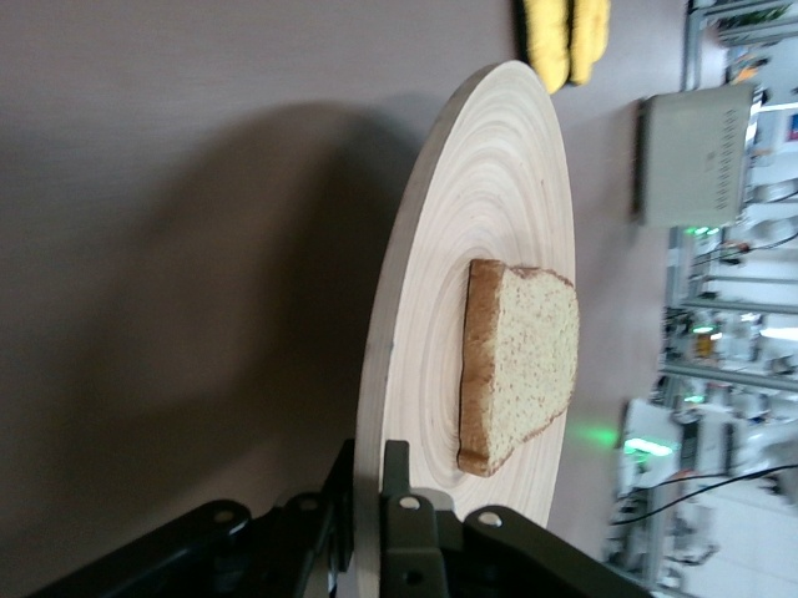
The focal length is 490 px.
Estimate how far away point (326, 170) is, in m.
0.222
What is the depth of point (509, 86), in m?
0.212
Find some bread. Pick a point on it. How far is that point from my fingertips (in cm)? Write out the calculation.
Where the fingertips would meet: pixel (372, 487), depth ≈ 16.4 cm
Bread: pixel (521, 310), depth ≈ 26.5 cm
Forward = object depth - fingertip depth = 26.5 - 16.4 = 10.1 cm
Right of the fingertips ≈ 7.5 cm
Down from the fingertips ≈ -5.9 cm
Straight-line distance = √(forward² + right² + down²) = √(10.1² + 7.5² + (-5.9)²) = 13.9 cm
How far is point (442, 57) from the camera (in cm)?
29.9
